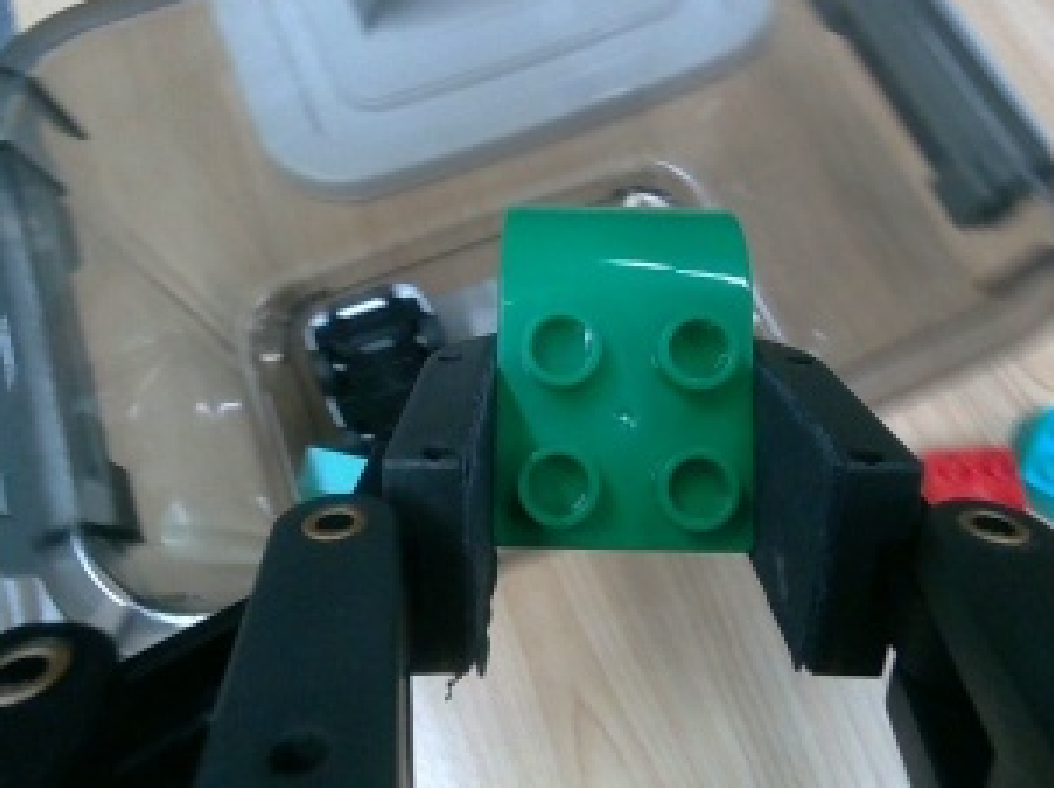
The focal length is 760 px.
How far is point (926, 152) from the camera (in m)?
0.206
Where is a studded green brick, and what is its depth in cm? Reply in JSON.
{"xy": [628, 288], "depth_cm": 10.3}
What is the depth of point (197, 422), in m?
0.283
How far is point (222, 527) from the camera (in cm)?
27.0
